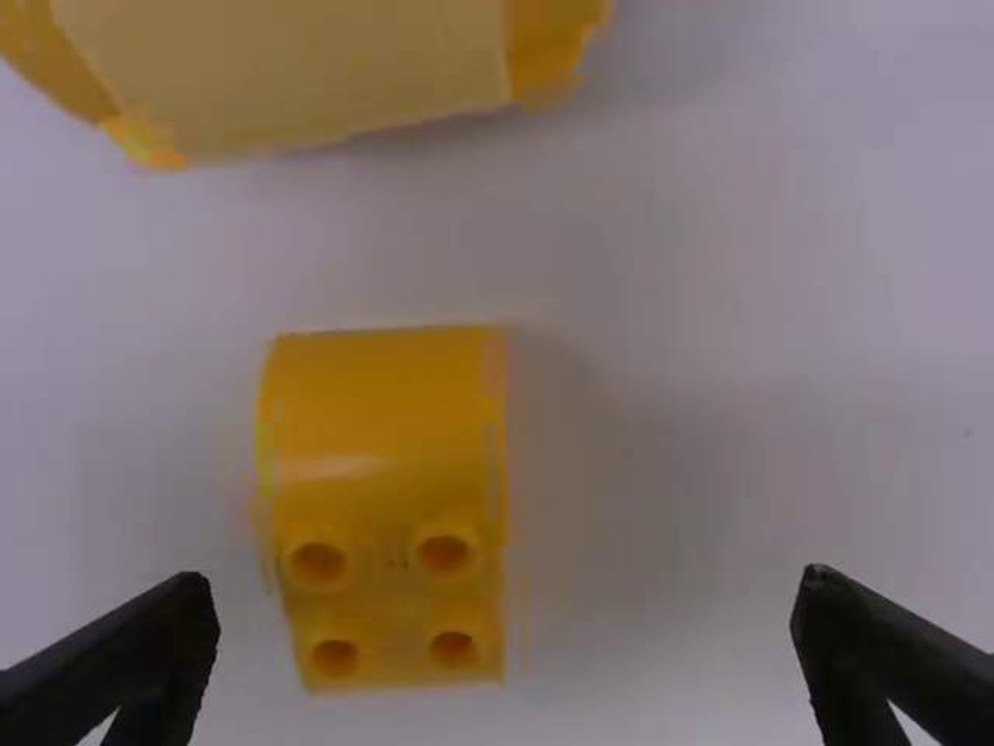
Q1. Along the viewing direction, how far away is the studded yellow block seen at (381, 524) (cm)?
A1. 7.7cm

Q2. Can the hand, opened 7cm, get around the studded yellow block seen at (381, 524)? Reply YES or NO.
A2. YES

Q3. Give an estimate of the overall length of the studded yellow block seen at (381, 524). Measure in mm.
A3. 52mm

